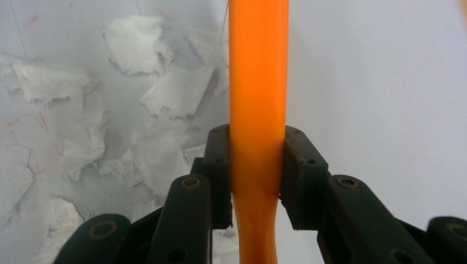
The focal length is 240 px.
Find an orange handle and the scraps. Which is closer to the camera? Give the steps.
Orange handle: at (259, 70), depth ≈ 8.3 cm
Scraps: at (132, 44), depth ≈ 19.3 cm
Depths: 8.3 < 19.3
Closer: orange handle
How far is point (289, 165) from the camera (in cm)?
8.6
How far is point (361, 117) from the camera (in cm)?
21.4
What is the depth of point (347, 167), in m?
0.209
